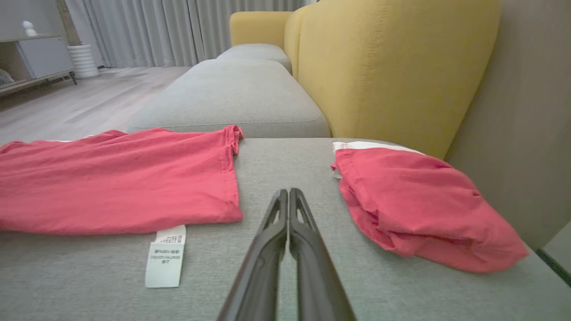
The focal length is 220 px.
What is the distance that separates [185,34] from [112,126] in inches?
94.01

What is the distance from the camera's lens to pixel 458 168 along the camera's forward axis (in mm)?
574

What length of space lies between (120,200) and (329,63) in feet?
2.219

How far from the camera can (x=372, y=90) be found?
1.617 feet

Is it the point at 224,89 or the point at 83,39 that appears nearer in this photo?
the point at 224,89

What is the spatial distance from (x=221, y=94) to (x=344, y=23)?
0.388m

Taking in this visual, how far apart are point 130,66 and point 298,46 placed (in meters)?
3.081

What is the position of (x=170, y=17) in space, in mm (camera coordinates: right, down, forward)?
(-1567, -2188, 2901)

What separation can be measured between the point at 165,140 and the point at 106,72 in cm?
368.5

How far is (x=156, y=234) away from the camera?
20.2 centimetres

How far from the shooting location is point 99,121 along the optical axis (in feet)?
4.738

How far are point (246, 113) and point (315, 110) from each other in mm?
203

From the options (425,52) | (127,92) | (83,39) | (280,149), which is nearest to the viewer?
(280,149)

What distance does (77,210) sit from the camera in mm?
205

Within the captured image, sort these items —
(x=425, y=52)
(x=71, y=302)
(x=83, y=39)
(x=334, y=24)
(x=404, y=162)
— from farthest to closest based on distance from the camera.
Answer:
(x=83, y=39)
(x=334, y=24)
(x=425, y=52)
(x=404, y=162)
(x=71, y=302)

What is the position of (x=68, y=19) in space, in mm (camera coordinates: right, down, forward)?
(-2450, -1788, 2301)

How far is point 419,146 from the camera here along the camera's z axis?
0.568 meters

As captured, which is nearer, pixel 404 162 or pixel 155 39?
pixel 404 162

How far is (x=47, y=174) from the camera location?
0.239 metres

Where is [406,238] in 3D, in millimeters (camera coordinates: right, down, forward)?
(100, 50, 182)

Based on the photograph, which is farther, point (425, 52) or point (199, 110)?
point (199, 110)

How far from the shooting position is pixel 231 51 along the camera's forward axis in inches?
75.81

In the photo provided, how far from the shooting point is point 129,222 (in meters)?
0.200
